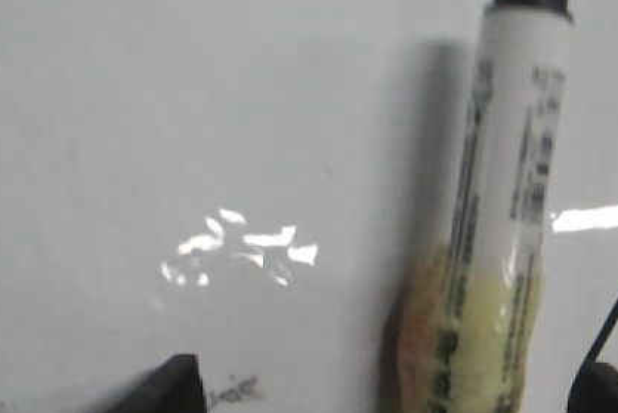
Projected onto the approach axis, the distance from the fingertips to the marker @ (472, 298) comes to 0.4 inches.
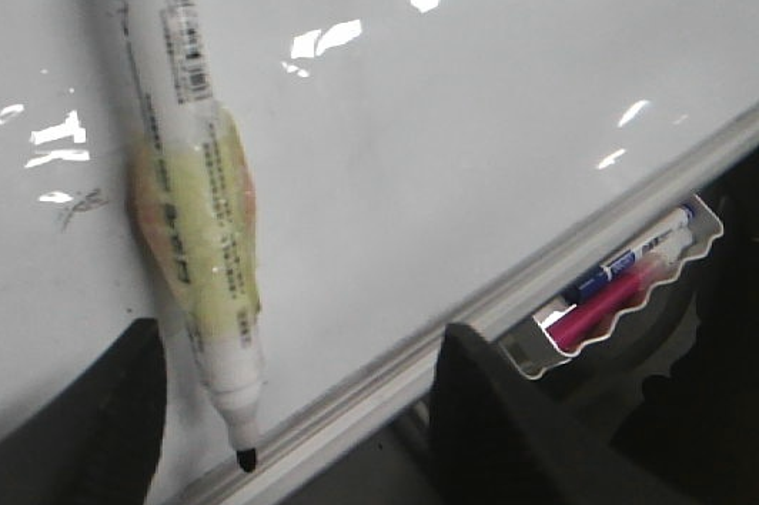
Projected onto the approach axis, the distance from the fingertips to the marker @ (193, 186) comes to 1.5 inches.
